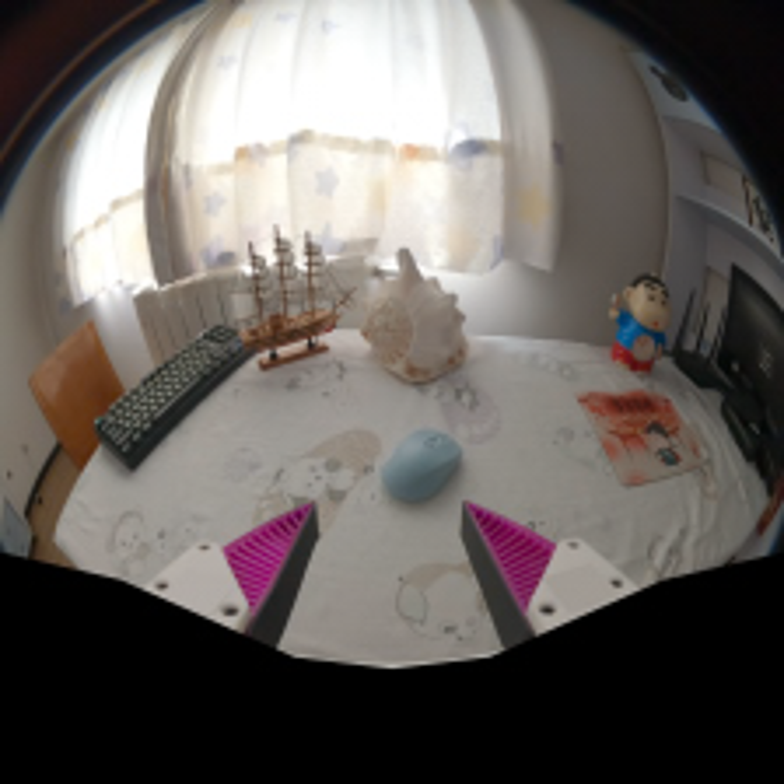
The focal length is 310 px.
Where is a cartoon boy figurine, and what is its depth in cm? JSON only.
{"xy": [638, 344], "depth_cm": 47.9}
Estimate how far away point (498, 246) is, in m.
0.631
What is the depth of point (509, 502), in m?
0.297
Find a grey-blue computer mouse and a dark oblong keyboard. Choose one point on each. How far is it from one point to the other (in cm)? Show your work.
Grey-blue computer mouse: at (421, 460), depth ≈ 30.1 cm
Dark oblong keyboard: at (145, 414), depth ≈ 32.1 cm
Difference in the image plane ≈ 37.7 cm
Depth difference = 32.1 - 30.1 = 2.0 cm
Total distance = √(difference in the image plane² + depth difference²) = √(37.7² + 2.0²) = 37.8 cm
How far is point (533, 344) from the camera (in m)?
0.590
